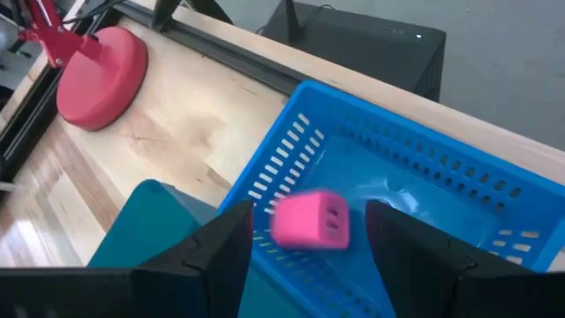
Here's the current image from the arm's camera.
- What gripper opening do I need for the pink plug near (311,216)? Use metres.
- 0.03 metres
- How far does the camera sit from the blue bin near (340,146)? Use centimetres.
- 23 centimetres
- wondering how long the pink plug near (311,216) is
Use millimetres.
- 50 millimetres
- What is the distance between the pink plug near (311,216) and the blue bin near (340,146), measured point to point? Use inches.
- 3 inches
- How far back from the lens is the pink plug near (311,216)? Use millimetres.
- 171 millimetres
